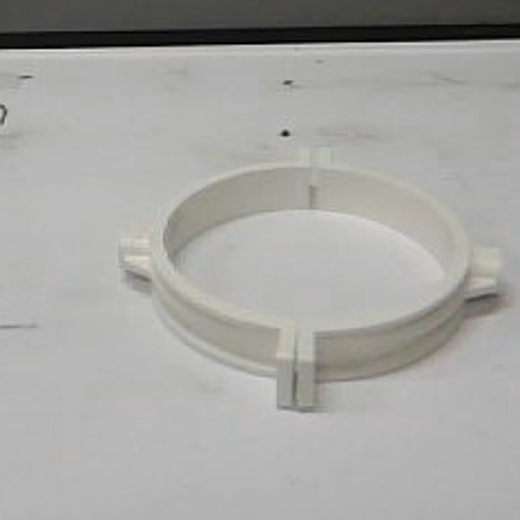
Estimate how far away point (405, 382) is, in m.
0.37
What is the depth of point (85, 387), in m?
0.37
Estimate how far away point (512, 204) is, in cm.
48.1
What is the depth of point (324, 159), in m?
0.52
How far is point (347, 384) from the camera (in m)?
0.37
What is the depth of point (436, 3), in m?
0.66
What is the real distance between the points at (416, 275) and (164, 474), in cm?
14.3
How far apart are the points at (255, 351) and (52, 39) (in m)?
0.34
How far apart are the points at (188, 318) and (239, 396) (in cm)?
3.6
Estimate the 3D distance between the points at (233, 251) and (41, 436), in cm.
12.9
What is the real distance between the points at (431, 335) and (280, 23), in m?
0.32
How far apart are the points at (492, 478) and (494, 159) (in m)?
0.21
